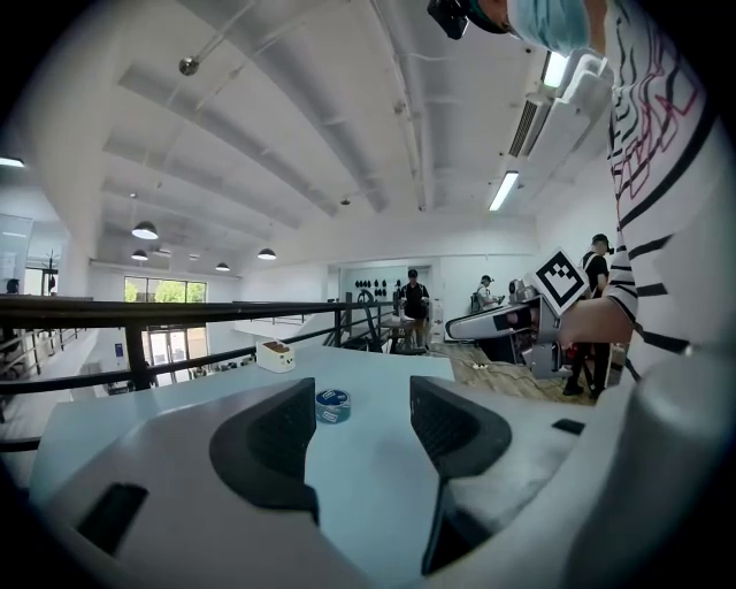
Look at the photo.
> Depth of the tape at pixel (332, 404) from the viewer? Give it in m.
~0.38 m.
> Between the point at (493, 252) and the point at (415, 136), what's closest to the camera?
The point at (415, 136).
> The point at (465, 300) is less than 8 m from camera, true? Return a boolean.
True
> Depth reading at the point at (428, 231)? Give it in m.
~4.43 m.
> Now determine: the point at (280, 214) or the point at (391, 365), which is farther from the camera?
The point at (280, 214).
> From this vantage point, how far off is the point at (305, 418)? Give it in m.
~0.07 m.
> If I drew a straight line from the tape at pixel (332, 404) to the point at (305, 418), how long would it be? Give it in m.
~0.38 m.
> In three-dimensional space, how far apart are the point at (428, 231) and the point at (391, 365)? Give it in m.
~4.49 m.
